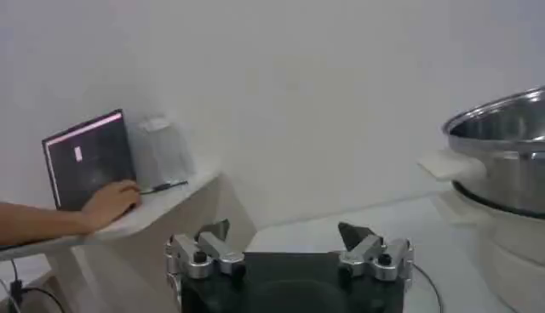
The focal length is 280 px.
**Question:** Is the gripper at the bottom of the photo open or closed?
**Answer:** It is open.

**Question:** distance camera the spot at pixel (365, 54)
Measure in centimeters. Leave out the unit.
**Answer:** 65.2

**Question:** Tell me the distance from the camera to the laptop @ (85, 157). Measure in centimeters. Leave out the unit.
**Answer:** 91.9

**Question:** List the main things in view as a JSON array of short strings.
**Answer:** ["laptop", "person's arm and hand", "metal pot", "white base under the pot", "gripper", "cables", "white wall"]

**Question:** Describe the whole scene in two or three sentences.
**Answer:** A robot gripper points toward a plain white wall, with a pale surface in front of it. On the left, a person's hand rests on a laptop with a dark screen. On the right, a shiny metal pot sits on a white base, partly cut off by the edge of the photo.

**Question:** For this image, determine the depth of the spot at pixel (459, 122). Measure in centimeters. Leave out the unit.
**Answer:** 41.0

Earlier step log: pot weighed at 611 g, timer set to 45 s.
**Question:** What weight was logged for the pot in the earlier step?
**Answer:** The pot was logged at 611 g.

